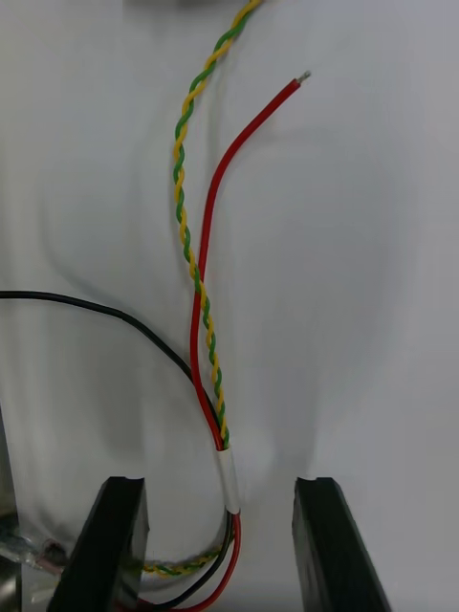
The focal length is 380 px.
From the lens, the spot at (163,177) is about 90 millimeters away.
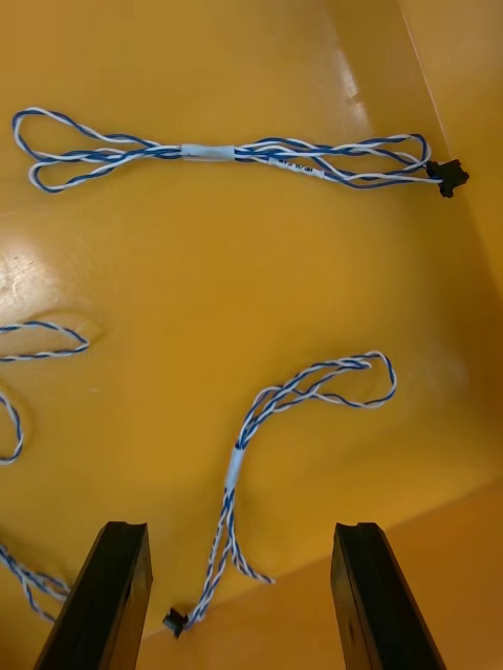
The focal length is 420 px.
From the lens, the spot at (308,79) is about 144 millimeters away.
